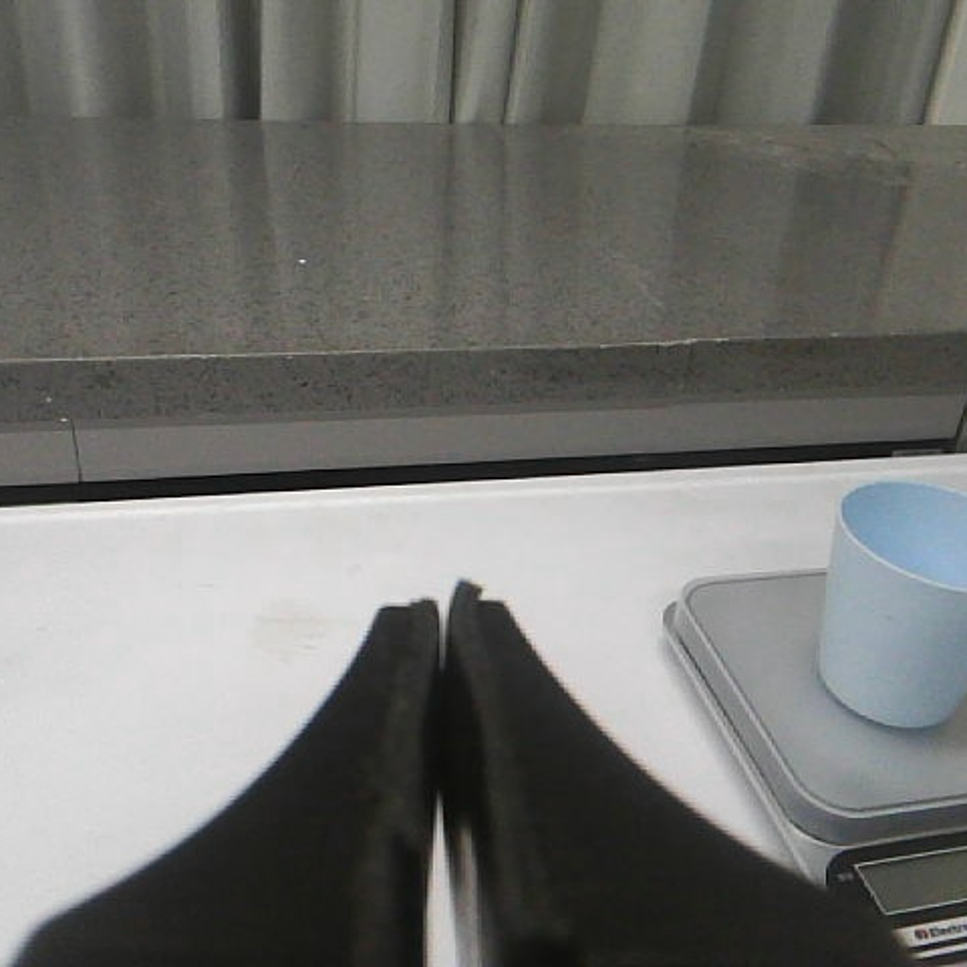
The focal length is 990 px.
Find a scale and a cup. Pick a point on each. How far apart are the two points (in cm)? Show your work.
Scale: pixel (947, 826), depth ≈ 39.0 cm
Cup: pixel (911, 633), depth ≈ 38.6 cm
Offset across the image ≈ 7.8 cm
Depth offset = 39.0 − 38.6 = 0.4 cm
Straight-line distance = √(offset across the image² + depth offset²) = √(7.8² + 0.4²) = 7.8 cm
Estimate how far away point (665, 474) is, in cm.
65.9
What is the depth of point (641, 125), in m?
1.177
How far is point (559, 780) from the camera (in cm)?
7.8
